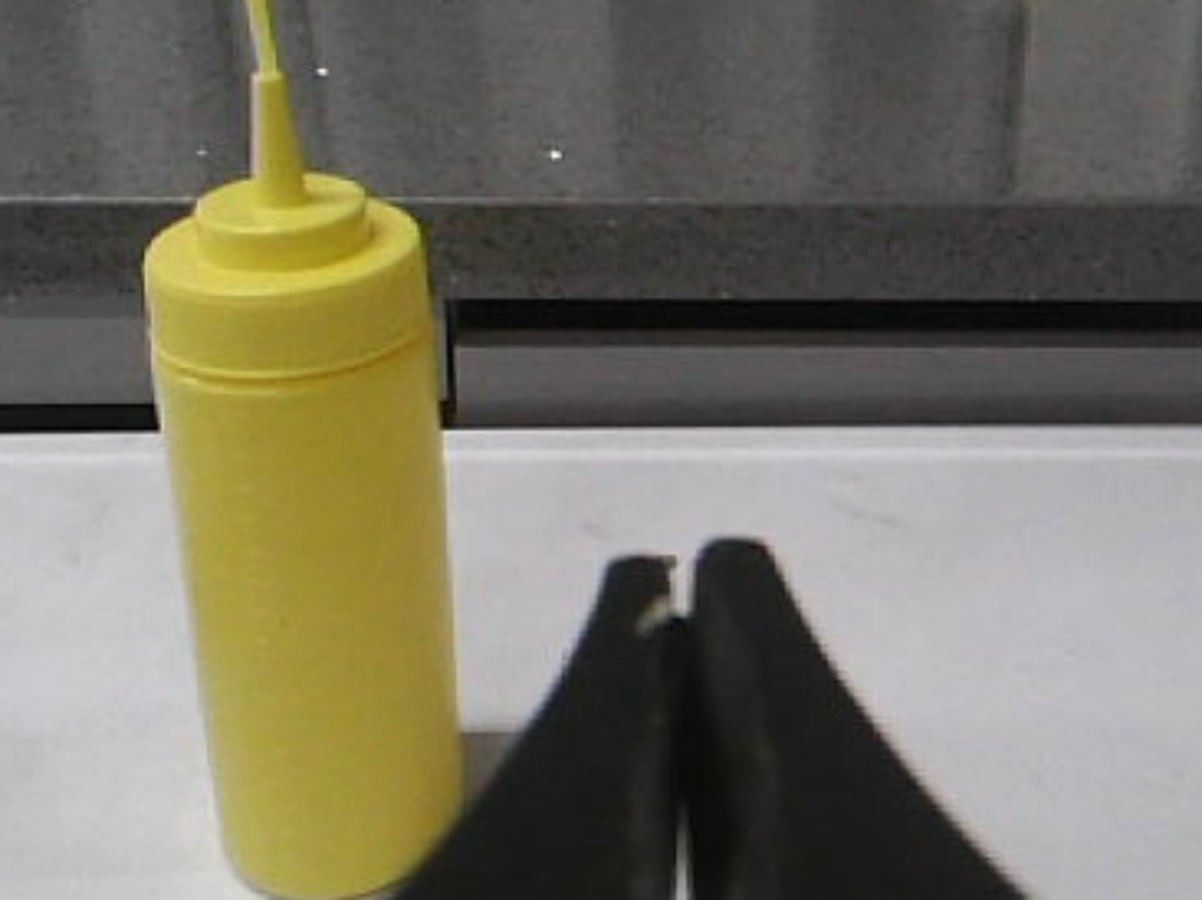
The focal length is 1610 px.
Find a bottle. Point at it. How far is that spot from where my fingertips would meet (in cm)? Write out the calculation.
Where the fingertips would meet: at (727, 672), depth: about 11.7 cm
Bottle: at (290, 307), depth: about 33.9 cm
Forward = object depth - fingertip depth = 33.9 - 11.7 = 22.2 cm
Right of the fingertips: about -8.6 cm
Down from the fingertips: about -1.5 cm
Straight-line distance = sqrt(forward^2 + right^2 + down^2) = sqrt(22.2^2 + (-8.6)^2 + (-1.5)^2) = 23.9 cm
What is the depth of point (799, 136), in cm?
64.6
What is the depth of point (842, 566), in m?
0.532
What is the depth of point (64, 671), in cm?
48.0
